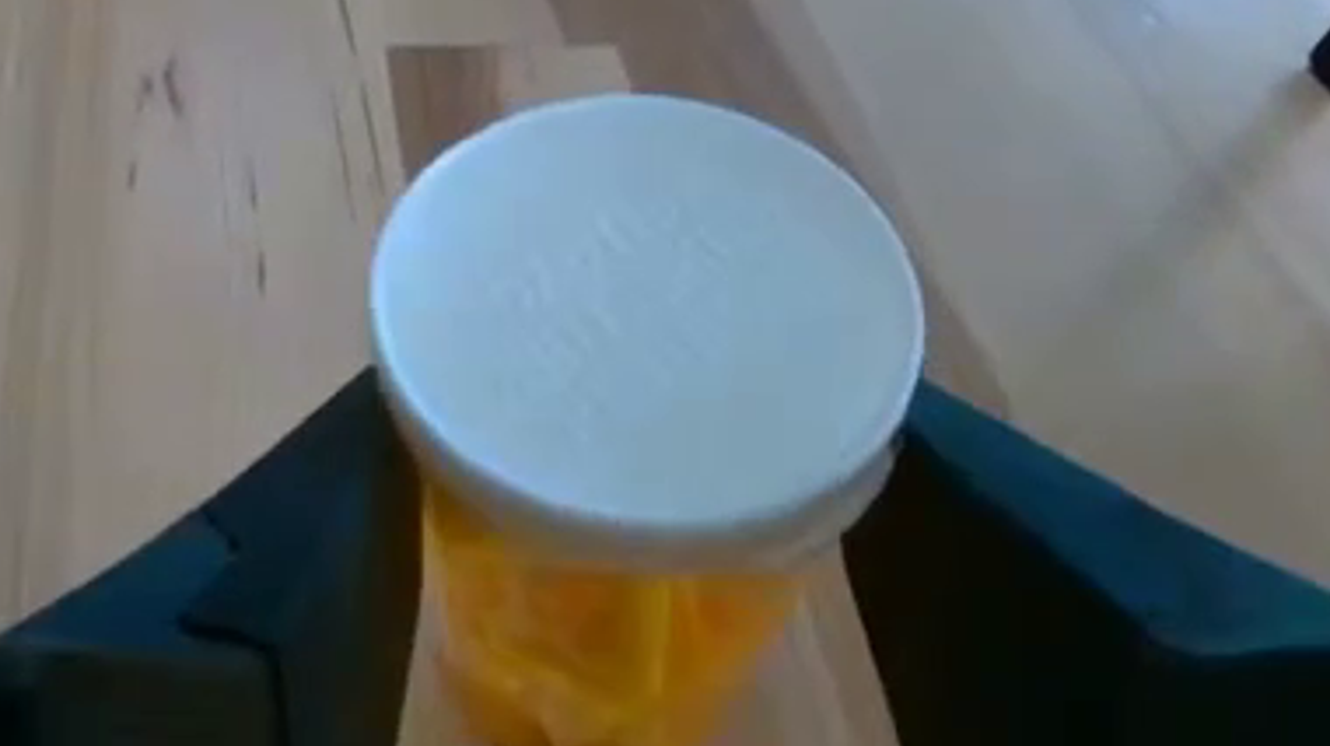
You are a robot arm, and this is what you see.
width across the white cap	1.6 in
